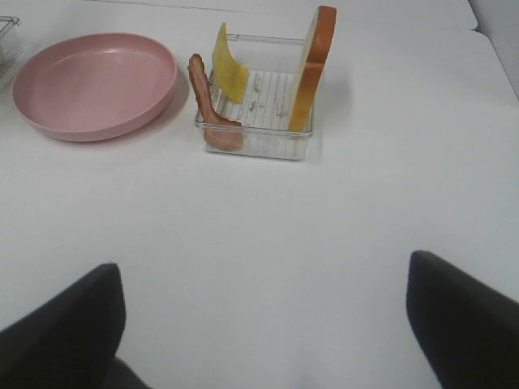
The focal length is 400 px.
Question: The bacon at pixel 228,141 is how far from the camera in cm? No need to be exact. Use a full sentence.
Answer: The range from the camera to the bacon at pixel 228,141 is 46 centimetres.

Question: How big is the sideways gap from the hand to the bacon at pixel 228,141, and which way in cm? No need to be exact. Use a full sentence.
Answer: To be in line with the bacon at pixel 228,141, the fingertips should slide 3 centimetres to the left.

